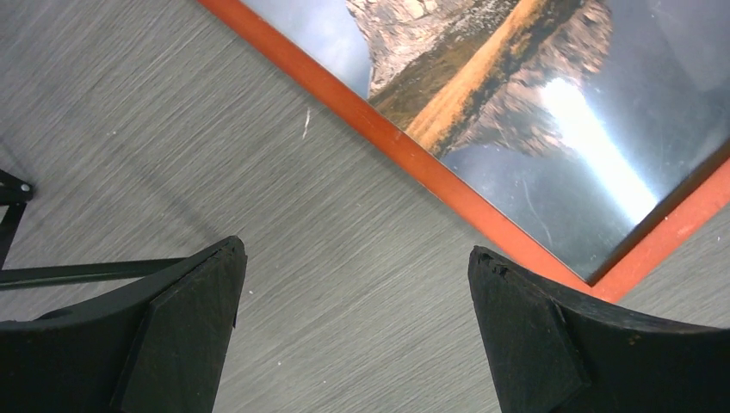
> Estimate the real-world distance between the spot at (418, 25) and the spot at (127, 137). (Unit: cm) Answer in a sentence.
distance from the spot at (418, 25) to the spot at (127, 137) is roughly 26.7 cm
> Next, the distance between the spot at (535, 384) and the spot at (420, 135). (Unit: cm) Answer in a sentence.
As the crow flies, the spot at (535, 384) to the spot at (420, 135) is 22.8 cm.
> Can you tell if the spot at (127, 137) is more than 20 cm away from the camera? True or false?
true
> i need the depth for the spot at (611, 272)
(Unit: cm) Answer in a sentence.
From where the picture was taken, the spot at (611, 272) is about 29.7 cm away.
